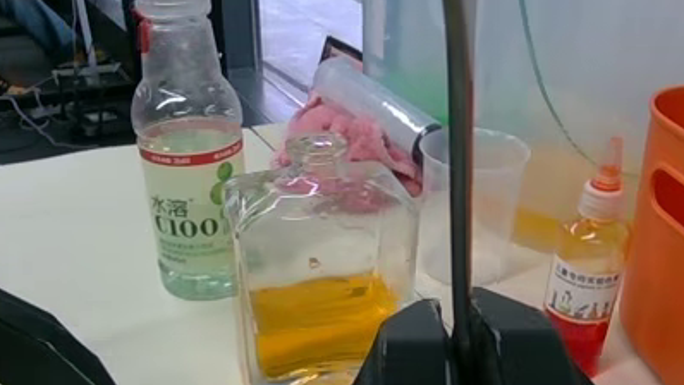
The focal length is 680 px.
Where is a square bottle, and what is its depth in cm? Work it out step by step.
Pixel: (318, 299)
Edges: (235, 279), (415, 264)
Apparent span = sqrt((415 - 235)^2 + (279 - 264)^2) = 181 px
Actual span: about 9.1 cm
Depth = focal length * actual span / apparent span = 680 * 9.1 / 181 = 34.2 cm
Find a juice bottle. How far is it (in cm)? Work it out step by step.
Pixel: (191, 186)
Edges: (136, 142), (242, 133)
Apparent span = sqrt((242 - 136)^2 + (142 - 133)^2) = 106 px
Actual span: about 6.2 cm
Depth = focal length * actual span / apparent span = 680 * 6.2 / 106 = 39.8 cm
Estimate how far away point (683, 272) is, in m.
0.353
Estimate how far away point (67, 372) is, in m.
0.200
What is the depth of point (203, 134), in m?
0.399
